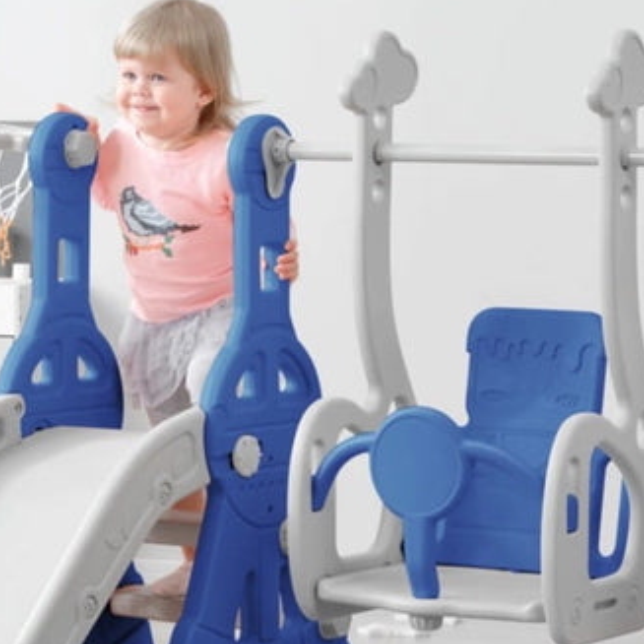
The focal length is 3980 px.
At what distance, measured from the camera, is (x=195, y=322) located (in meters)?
6.22

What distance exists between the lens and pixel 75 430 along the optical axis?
5.81m

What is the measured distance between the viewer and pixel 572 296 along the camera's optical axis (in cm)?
754

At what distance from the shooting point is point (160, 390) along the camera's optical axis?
631 cm

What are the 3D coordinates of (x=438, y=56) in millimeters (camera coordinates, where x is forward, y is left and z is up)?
(7602, -222, 507)

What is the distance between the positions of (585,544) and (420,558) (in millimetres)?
248

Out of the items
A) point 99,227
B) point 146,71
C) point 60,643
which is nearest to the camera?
point 60,643

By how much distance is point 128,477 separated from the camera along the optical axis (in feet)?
17.4

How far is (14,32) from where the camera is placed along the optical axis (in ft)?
26.2

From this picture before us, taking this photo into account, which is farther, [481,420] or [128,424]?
[128,424]

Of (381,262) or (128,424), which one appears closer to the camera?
(381,262)

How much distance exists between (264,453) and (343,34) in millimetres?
2108

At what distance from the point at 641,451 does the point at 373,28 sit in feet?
8.16

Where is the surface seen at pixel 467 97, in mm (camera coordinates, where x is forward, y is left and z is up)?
(7582, -277, 427)

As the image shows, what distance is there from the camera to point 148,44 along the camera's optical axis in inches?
239

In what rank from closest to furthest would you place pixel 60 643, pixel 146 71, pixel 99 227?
pixel 60 643 < pixel 146 71 < pixel 99 227

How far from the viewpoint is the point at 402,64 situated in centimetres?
577

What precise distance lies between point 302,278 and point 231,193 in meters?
1.77

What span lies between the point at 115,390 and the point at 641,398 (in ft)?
3.34

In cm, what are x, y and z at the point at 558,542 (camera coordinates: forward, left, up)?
(502, -30, -28)

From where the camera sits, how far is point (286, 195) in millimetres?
5818

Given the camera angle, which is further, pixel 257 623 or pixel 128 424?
pixel 128 424

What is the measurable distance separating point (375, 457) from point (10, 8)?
2.84 metres
